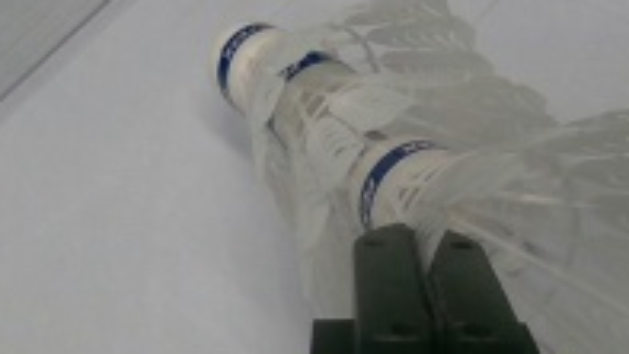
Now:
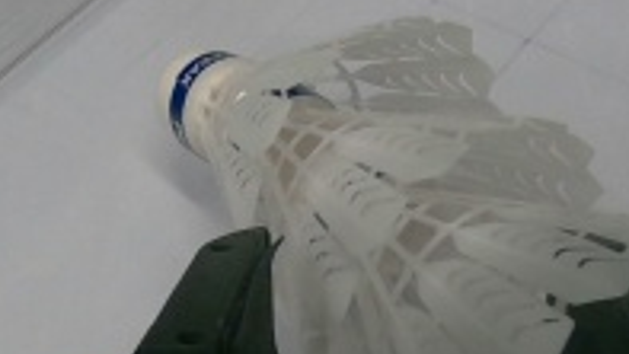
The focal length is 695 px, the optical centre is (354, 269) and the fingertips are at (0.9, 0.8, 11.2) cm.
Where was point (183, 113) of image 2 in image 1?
[227, 79]
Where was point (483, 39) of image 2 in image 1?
out of view
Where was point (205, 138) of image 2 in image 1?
[244, 101]
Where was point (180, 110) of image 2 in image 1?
[225, 76]
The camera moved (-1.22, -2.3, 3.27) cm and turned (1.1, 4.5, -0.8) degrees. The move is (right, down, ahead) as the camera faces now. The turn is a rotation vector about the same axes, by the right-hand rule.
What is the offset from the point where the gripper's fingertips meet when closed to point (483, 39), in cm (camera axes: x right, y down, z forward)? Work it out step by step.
Same point in image 1: out of view, so can't triangulate
Estimated depth ~ 18.3 cm
Right of the camera = (x - centre x) * depth / focal length = (483 - 354) * 18.3 / 695 = 3.4 cm
Down from the camera = (y - centre y) * depth / focal length = (39 - 269) * 18.3 / 695 = -6.1 cm
Offset = (right, down, depth) - fingertips = (3.4, -6.1, 18.3) - (0.9, 0.8, 11.2) = (2.5, -6.9, 7.1) cm
If I closed now, would that point be between the fingertips? no
